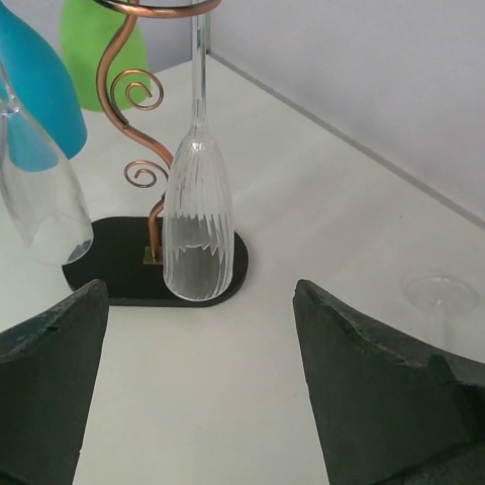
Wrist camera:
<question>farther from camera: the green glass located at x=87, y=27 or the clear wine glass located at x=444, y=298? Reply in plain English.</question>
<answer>The clear wine glass is more distant.</answer>
